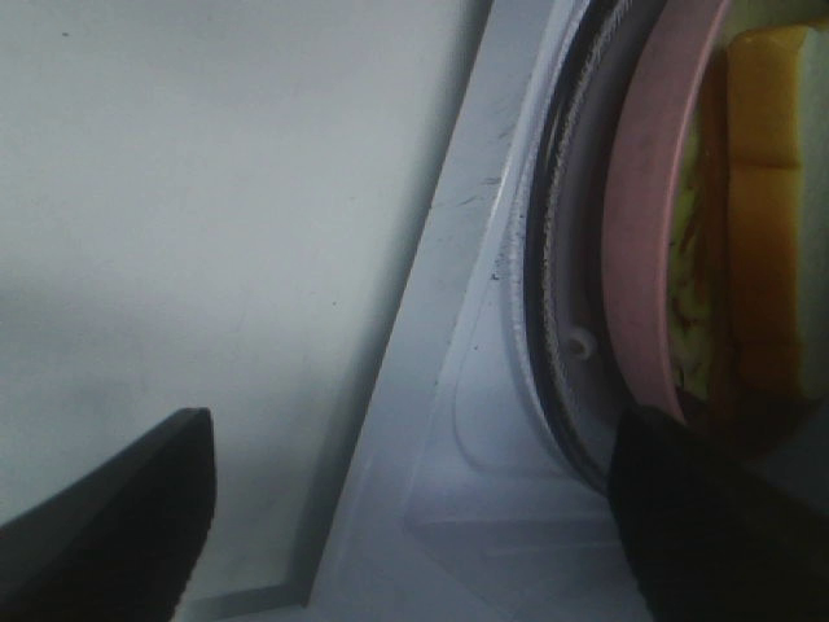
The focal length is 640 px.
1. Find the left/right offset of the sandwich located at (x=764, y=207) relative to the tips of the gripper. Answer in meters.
For the fingers to line up with the sandwich located at (x=764, y=207), the hand should shift 0.112 m right.
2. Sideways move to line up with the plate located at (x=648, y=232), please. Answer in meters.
Taken left-right from the claw, the plate located at (x=648, y=232) is located 0.070 m right.
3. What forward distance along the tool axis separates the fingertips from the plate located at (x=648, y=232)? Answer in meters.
Counting only the direction the gripper points, the plate located at (x=648, y=232) is ahead of the jaw tips by 0.079 m.
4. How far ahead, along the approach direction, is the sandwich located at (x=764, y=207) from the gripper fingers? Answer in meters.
Looking down the gripper's axis, the fingertips are behind the sandwich located at (x=764, y=207) by 0.097 m.
